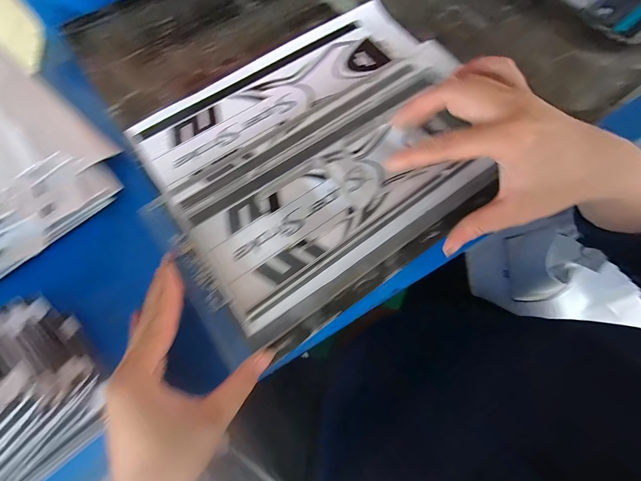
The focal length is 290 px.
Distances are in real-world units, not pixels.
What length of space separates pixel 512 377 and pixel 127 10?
73.5 cm

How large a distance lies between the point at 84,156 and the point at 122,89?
8.6 cm

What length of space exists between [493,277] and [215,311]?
0.444m

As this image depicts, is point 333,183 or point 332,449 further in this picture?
point 332,449

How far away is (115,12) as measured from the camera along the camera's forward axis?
13.61 inches

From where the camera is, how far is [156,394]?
185 mm

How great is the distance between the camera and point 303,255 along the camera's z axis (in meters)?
0.242

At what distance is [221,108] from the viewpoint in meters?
0.300

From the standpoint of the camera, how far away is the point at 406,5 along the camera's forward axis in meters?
0.361

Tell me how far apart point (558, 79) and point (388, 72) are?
0.590 feet

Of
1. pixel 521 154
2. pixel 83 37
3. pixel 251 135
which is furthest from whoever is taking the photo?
pixel 83 37

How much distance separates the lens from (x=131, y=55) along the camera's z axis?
1.075ft

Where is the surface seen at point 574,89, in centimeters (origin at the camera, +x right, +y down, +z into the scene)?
(26.5, -15.7, 30.3)

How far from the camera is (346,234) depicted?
247 mm

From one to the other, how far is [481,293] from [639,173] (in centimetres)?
31.0

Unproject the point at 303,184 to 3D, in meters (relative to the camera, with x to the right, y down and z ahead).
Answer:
(-0.016, -0.052, 0.270)

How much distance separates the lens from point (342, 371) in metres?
0.509

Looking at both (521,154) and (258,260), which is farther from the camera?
(258,260)

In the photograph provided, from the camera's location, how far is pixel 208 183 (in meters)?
0.264

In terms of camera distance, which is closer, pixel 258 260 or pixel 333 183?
pixel 258 260

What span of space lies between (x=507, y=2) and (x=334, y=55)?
22.1cm

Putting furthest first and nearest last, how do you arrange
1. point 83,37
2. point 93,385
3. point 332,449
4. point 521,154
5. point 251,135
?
point 332,449, point 83,37, point 251,135, point 93,385, point 521,154

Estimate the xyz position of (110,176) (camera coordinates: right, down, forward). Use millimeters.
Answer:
(-207, -64, 287)
